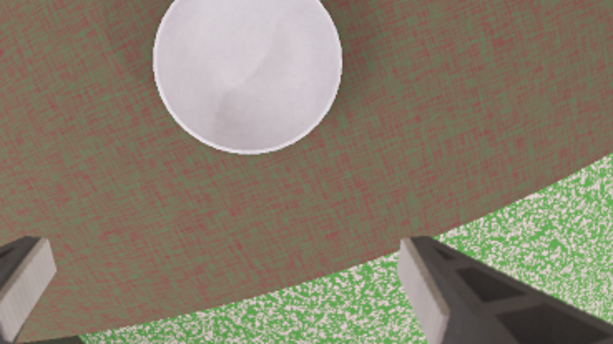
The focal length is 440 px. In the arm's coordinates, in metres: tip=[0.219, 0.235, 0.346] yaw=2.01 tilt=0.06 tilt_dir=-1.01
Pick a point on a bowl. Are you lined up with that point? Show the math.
Bowl: pixel (248, 60)
Spot straight below the gripper: (266, 63)
Offset right in the picture ≈ -0.015 m
Offset up in the picture ≈ 0.003 m
Picture right, in the arm's axes = (cos(yaw), sin(yaw)) = (cos(2.01), sin(2.01)) = (-0.425, 0.905)
Picture up, in the arm's axes = (-sin(yaw), cos(yaw)) = (-0.905, -0.425)
Move = offset right × picture right + offset up × picture up = -0.015 × (-0.425, 0.905) + 0.003 × (-0.905, -0.425) = (0.004, -0.015) m
Goal = tip + move = (0.219, 0.235) + (0.004, -0.015) = (0.223, 0.220) m
Length of the move = √(0.004² + (-0.015)²) = 0.016 m
Lined up (within 0.02 m)? 0.016 < 0.02, so yes
